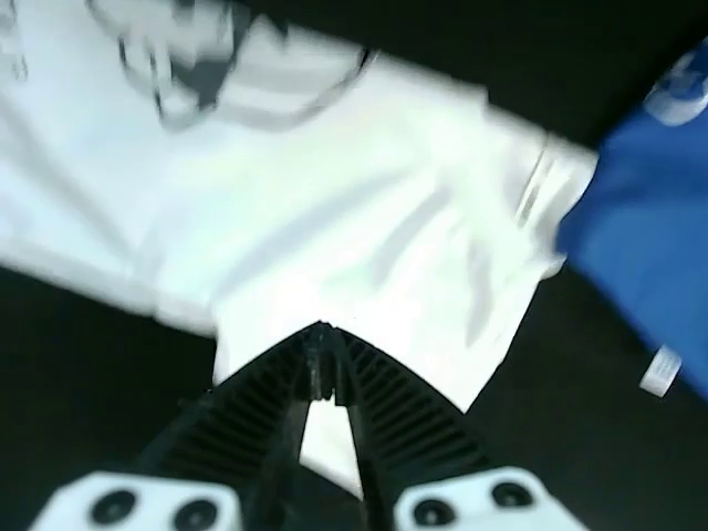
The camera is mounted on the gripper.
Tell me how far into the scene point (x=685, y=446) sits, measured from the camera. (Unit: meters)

0.292

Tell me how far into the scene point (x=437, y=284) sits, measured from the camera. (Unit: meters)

0.270

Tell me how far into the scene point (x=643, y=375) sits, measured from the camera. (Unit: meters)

0.284

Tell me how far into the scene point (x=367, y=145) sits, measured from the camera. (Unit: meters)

0.257

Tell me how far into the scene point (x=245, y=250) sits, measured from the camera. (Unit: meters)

0.262

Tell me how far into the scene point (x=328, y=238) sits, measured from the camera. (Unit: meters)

0.263

